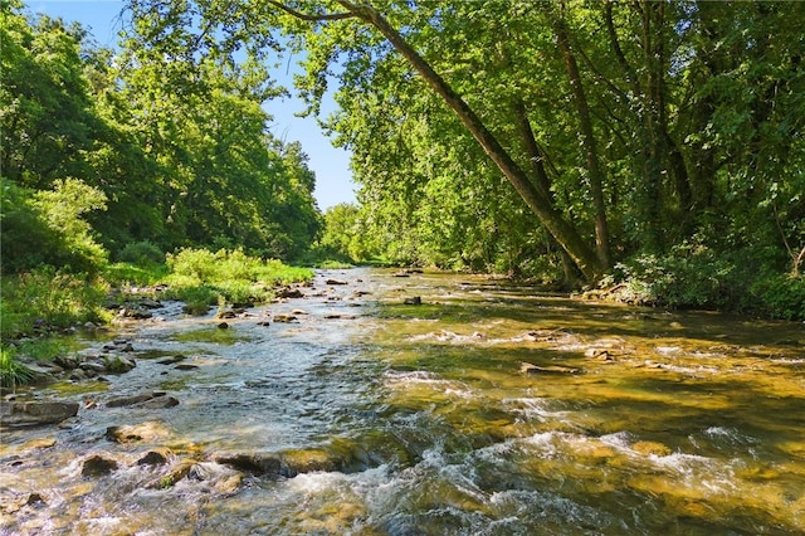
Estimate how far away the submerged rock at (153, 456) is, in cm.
468.4
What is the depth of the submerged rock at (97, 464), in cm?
450.8
